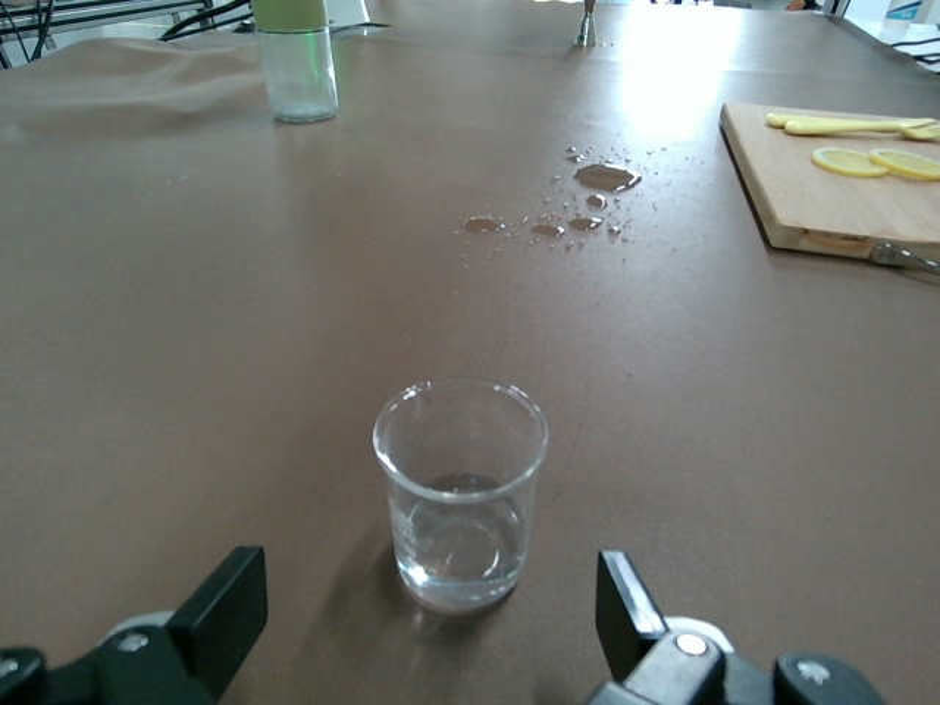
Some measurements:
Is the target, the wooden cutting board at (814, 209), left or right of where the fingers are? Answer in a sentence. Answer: Pretty sure it's right.
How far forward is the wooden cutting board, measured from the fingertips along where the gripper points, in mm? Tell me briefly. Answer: 243 mm ahead.
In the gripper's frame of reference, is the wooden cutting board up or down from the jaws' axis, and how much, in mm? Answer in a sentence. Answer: It's 134 mm up.
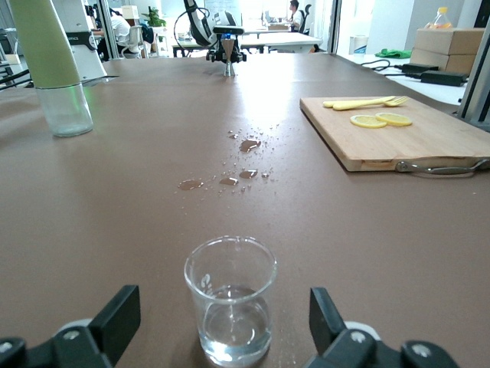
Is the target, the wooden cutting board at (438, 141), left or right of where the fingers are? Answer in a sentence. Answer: Pretty sure it's right.
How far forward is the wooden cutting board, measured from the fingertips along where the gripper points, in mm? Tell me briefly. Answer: 259 mm ahead.
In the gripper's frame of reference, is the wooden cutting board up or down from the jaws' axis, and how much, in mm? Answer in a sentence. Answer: It's 92 mm up.
